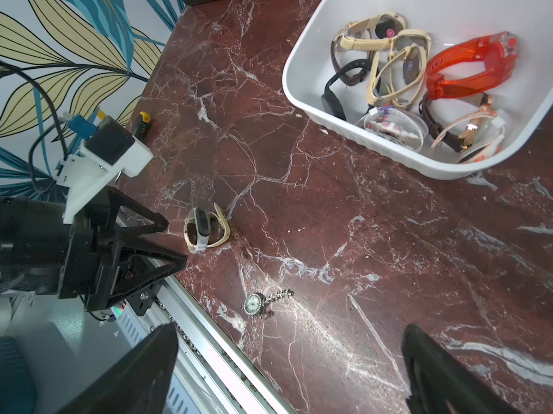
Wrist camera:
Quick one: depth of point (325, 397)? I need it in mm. ~258 mm
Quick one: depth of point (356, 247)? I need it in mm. ~271 mm
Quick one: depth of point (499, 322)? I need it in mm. ~203 mm
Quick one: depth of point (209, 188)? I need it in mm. ~398 mm
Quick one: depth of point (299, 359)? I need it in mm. ~279 mm
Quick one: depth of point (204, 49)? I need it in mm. ~477 mm
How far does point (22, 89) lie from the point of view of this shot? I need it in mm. ~470 mm
